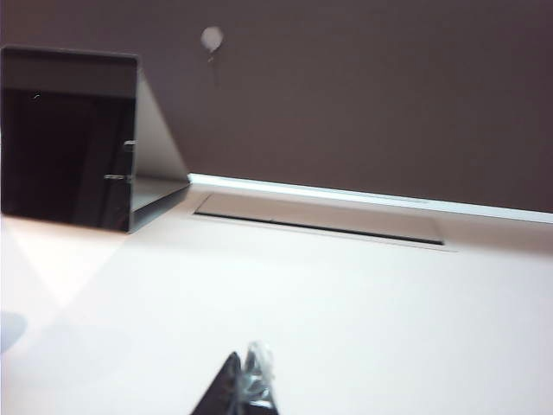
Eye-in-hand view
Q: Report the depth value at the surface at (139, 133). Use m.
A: 0.564
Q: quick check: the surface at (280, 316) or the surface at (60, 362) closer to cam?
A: surface at (60, 362)
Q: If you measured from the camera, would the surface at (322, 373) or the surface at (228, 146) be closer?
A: surface at (322, 373)
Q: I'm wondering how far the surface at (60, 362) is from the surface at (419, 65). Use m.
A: 0.583
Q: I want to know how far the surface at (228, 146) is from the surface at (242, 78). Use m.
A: 0.120
